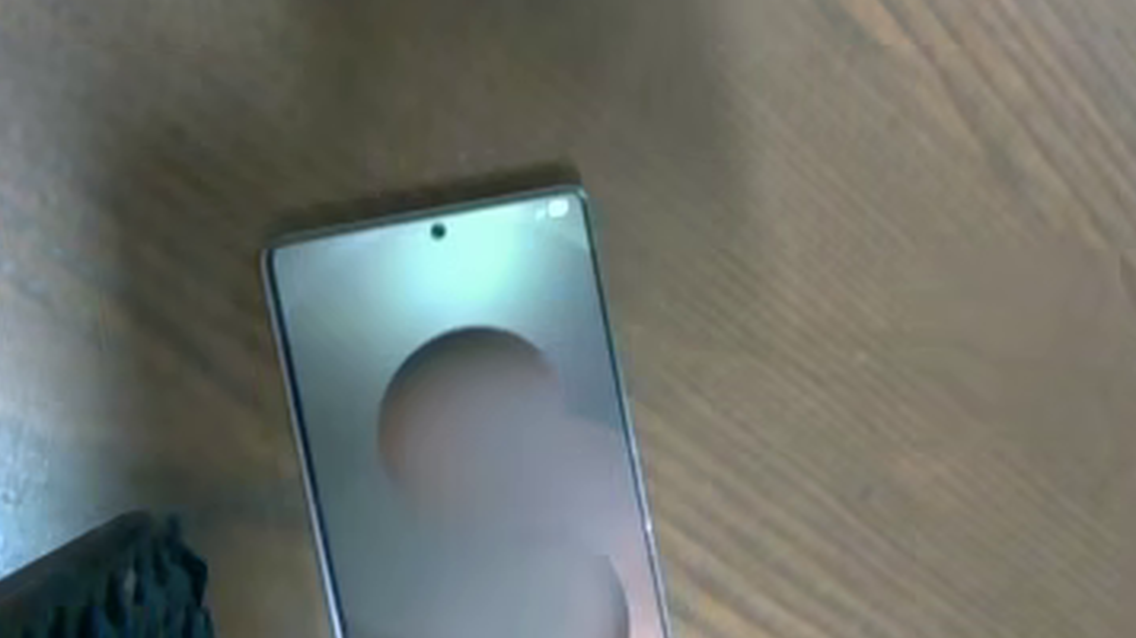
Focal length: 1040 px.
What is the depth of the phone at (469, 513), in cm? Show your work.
Physical size ≈ 7.6 cm
Opposite edges: (320, 542), (640, 480)
Apparent size = sqrt((640 - 320)^2 + (542 - 480)^2) = 326 px
Depth = focal length * physical size / apparent size = 1040 * 7.6 / 326 = 24.2 cm
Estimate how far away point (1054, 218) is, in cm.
36.9
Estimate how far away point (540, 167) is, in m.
0.263
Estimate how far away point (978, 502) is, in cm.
33.8
